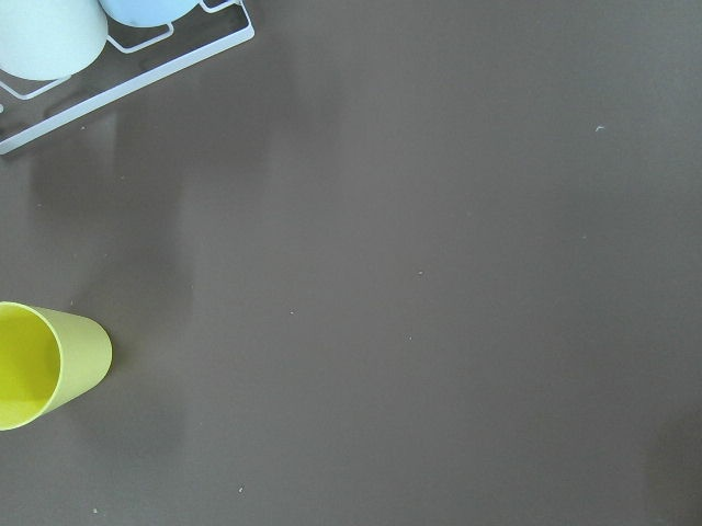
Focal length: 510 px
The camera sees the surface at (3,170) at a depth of 40.5 cm.
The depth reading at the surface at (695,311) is 37.6 cm.
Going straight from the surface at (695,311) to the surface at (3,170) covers 54.5 cm.
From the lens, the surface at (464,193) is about 39.0 cm away.
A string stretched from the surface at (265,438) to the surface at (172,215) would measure 18.6 cm.
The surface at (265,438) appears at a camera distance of 38.0 cm.
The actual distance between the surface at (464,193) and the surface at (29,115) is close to 35.1 cm.
